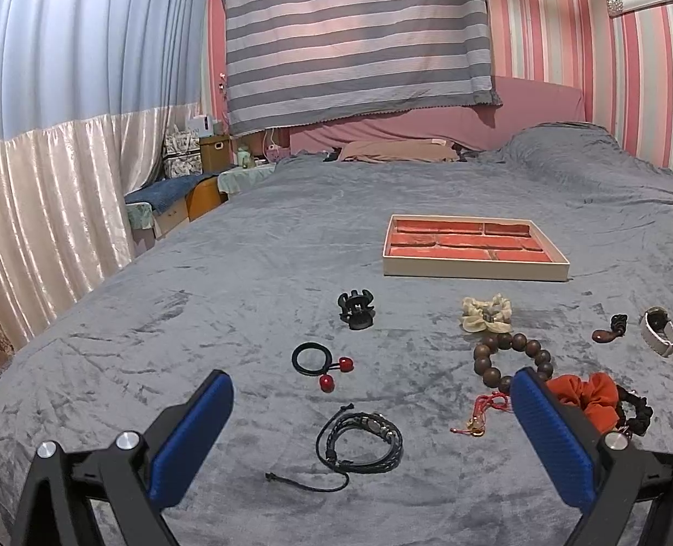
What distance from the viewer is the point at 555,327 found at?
15.07 inches

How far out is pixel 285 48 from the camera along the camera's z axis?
1.80 meters

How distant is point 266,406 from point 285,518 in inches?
5.10

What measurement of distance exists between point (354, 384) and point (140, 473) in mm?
300

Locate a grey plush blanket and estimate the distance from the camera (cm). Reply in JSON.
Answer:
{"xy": [260, 252], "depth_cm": 69.9}

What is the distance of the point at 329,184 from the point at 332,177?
0.12m

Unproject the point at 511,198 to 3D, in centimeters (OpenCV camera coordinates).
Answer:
(56.6, -24.5, 97.4)

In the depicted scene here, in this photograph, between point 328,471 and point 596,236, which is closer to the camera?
point 328,471

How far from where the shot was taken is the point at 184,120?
2130 mm

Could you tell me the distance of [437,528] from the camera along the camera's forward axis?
181 millimetres

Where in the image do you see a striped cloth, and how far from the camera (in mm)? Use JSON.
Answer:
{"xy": [353, 12], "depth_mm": 1629}

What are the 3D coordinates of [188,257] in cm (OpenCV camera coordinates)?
(-33.1, -3.3, 69.8)

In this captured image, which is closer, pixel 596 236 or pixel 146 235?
pixel 596 236

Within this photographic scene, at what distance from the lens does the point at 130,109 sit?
158.7 cm

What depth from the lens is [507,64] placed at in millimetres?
1705

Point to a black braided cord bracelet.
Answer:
(361, 440)

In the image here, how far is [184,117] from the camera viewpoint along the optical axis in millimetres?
2135

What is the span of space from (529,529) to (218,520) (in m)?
0.24

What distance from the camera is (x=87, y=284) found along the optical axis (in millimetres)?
1272

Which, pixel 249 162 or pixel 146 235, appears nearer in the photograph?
pixel 146 235
